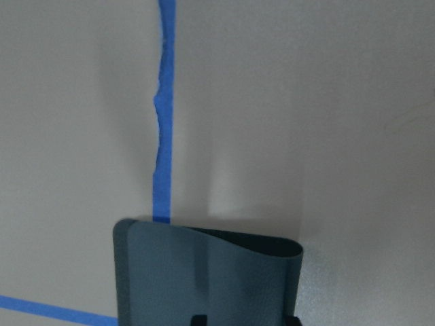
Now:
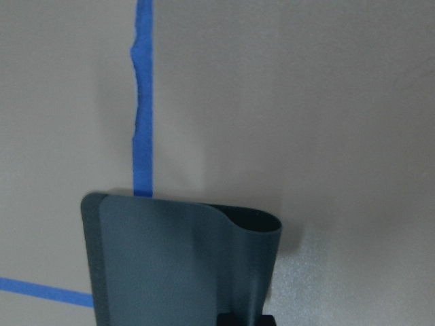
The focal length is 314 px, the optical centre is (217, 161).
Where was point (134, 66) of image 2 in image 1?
[156, 112]
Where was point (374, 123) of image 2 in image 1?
[367, 162]
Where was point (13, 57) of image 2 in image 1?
[48, 103]
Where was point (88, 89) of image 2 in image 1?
[115, 131]
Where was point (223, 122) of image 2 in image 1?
[234, 160]
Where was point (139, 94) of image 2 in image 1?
[160, 135]
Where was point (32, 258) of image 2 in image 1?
[56, 282]
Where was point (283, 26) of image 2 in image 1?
[287, 80]
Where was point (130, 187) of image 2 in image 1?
[151, 215]
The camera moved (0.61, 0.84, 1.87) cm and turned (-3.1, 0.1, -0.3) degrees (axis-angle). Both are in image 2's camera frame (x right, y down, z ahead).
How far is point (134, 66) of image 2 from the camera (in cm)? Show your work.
In image 1: (156, 112)
Lens distortion: small
Without the rotation = (156, 112) rotated by (3.1, -0.1, 0.3) degrees = (155, 94)
Disparity in y = 94 - 66 = 28 px
Pixels from centre = 94 - 161 = -67 px
Depth = (focal length * move down - pixels from centre * move ahead) / disparity = (314 * 0.84 - (-67) * 1.87) / 28 = (263.76 - (-125.29)) / 28 = 389.05 / 28 = 13.9 cm
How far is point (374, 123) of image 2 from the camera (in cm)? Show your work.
In image 1: (367, 162)
Lens distortion: small
Without the rotation = (367, 162) rotated by (3.1, -0.1, 0.3) degrees = (367, 146)
Disparity in y = 146 - 123 = 23 px
Pixels from centre = 146 - 161 = -15 px
Depth = (focal length * move down - pixels from centre * move ahead) / disparity = (314 * 0.84 - (-15) * 1.87) / 23 = (263.76 - (-28.05)) / 23 = 291.81 / 23 = 12.7 cm
